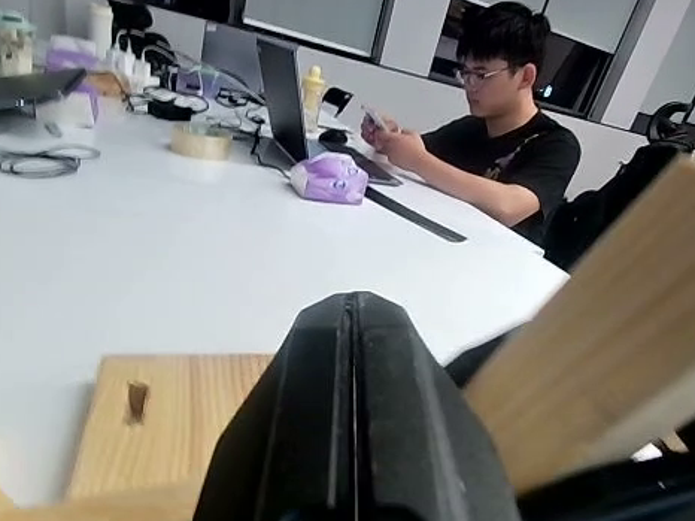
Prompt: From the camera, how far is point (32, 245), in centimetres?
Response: Approximately 44.8 cm.

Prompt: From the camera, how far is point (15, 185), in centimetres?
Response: Approximately 55.7 cm.

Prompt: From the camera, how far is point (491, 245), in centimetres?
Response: Approximately 81.9 cm.

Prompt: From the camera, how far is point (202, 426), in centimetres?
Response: Approximately 27.2 cm.

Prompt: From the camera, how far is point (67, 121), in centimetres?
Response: Approximately 83.3 cm.

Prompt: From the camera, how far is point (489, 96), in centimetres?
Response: Approximately 114.0 cm.

